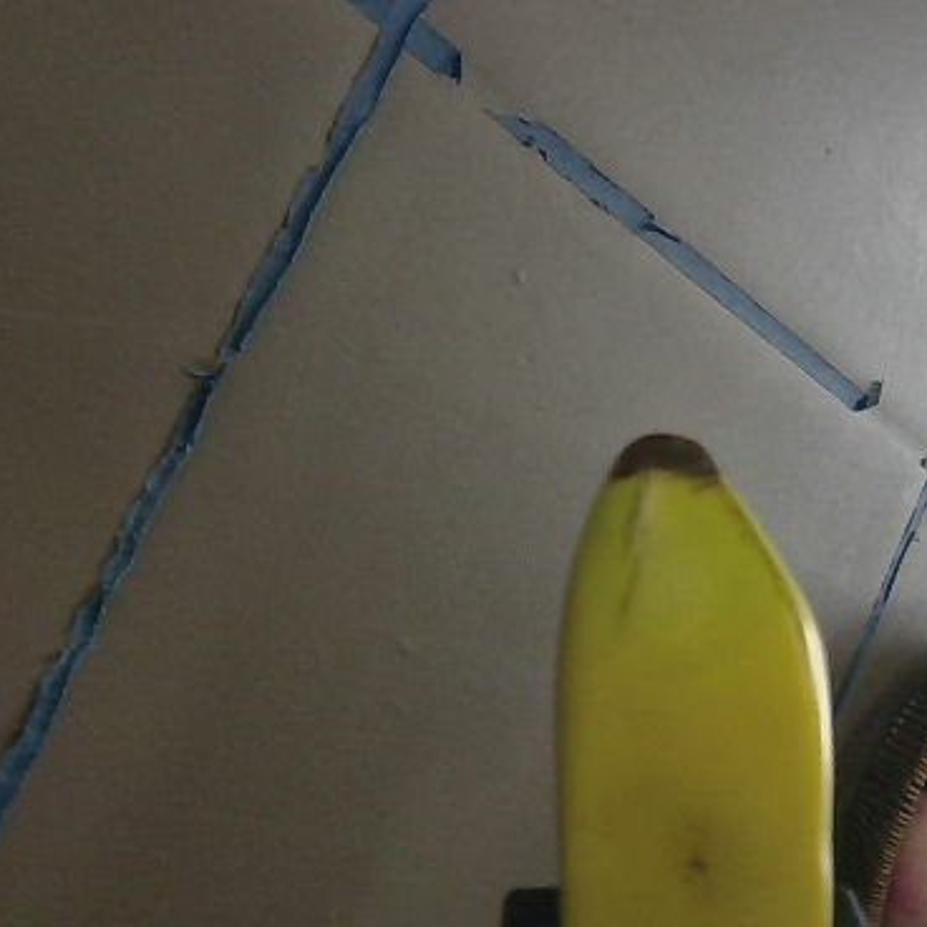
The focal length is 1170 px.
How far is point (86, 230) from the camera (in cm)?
28.0
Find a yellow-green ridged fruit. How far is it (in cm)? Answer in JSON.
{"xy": [693, 726], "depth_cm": 14.4}
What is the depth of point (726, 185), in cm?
44.1
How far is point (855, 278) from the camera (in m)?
0.514
